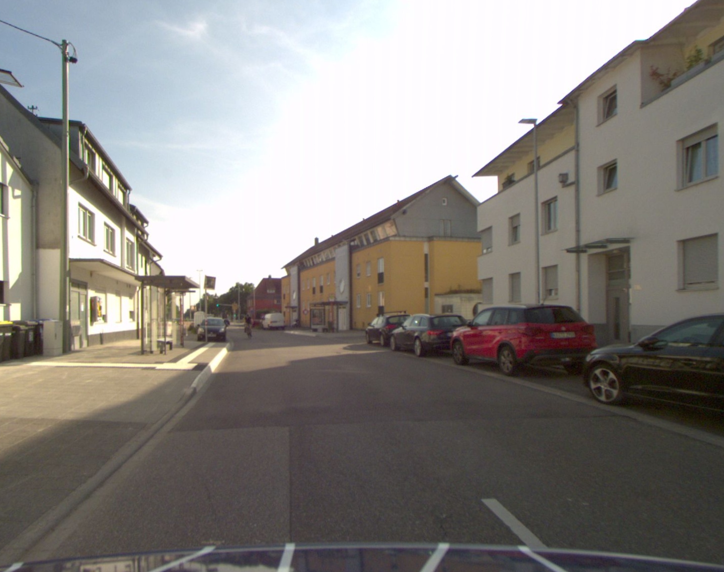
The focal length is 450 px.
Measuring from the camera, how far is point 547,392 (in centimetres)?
896

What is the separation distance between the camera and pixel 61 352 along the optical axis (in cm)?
1257

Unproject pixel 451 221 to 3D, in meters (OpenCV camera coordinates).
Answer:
(7.03, -5.26, 40.11)

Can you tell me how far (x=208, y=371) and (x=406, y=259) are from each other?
28.0 m

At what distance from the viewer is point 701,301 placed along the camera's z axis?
43.4 ft

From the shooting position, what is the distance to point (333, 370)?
1216cm

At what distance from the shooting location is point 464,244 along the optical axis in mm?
39403

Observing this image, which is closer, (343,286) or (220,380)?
(220,380)

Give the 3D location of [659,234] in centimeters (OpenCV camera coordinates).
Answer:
(829, -139, 1463)

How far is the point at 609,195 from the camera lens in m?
16.7

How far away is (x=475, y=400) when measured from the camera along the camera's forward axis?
323 inches

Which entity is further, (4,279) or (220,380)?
(4,279)

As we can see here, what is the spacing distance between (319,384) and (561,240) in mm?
13427

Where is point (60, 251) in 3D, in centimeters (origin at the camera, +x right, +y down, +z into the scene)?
(-946, -112, 1300)

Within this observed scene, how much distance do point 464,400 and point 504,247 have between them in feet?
56.8

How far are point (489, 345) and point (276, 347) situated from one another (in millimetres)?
12408

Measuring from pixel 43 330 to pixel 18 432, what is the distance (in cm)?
802

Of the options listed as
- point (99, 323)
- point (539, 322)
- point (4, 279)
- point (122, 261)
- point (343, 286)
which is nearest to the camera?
point (539, 322)

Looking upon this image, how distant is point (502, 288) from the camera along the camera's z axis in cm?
2443

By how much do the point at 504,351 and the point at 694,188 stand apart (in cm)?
730

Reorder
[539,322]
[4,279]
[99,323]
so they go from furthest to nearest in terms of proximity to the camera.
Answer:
[99,323] → [4,279] → [539,322]

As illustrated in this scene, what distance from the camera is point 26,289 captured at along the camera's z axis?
12.9 m
